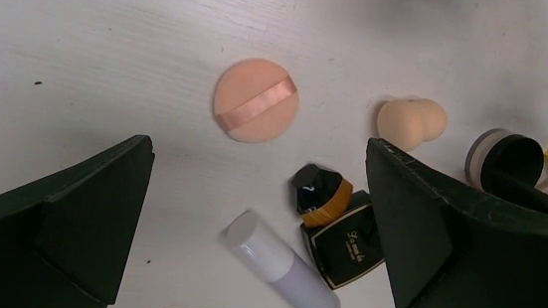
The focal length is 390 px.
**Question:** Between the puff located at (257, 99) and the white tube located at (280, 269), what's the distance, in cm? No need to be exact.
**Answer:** roughly 13 cm

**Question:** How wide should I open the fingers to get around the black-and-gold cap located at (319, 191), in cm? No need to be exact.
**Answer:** roughly 4 cm

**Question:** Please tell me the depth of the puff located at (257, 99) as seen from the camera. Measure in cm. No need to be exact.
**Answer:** roughly 27 cm

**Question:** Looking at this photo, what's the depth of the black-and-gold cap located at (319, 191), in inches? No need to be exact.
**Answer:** roughly 11 in

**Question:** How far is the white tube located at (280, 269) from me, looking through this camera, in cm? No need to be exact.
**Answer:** roughly 29 cm

